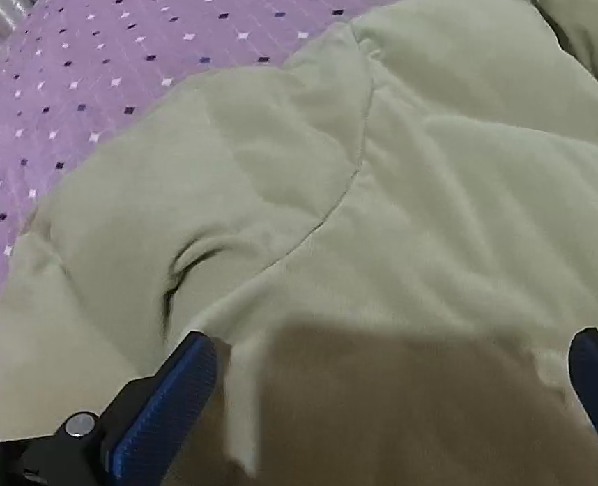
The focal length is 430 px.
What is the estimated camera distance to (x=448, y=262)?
0.186 meters

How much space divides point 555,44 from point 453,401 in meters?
0.219

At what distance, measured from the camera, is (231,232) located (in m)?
0.158

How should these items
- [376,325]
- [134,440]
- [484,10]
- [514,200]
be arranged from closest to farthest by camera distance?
[134,440], [376,325], [514,200], [484,10]

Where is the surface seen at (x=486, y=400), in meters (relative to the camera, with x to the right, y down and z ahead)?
(0.069, 0.062, 0.146)

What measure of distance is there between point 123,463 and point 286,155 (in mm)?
149

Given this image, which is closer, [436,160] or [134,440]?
[134,440]

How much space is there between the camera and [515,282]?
0.576 ft

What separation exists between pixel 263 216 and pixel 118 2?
0.378 meters

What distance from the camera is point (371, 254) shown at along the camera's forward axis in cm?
17.9

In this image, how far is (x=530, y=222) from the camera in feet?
0.603

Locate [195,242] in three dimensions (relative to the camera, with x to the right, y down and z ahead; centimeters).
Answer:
(-3.8, 0.0, 15.5)

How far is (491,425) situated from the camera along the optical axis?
141 millimetres

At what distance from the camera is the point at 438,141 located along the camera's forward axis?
21.0 centimetres

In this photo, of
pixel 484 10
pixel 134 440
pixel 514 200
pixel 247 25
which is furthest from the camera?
pixel 247 25

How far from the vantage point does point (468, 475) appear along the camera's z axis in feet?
0.439

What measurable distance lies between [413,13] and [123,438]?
0.862ft

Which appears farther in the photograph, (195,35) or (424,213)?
(195,35)

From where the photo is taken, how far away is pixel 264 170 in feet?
0.620

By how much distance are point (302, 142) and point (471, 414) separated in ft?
0.454

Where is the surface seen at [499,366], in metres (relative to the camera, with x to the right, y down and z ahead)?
(0.078, 0.051, 0.156)

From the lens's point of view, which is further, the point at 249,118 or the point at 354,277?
the point at 249,118

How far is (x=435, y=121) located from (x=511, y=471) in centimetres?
17.5
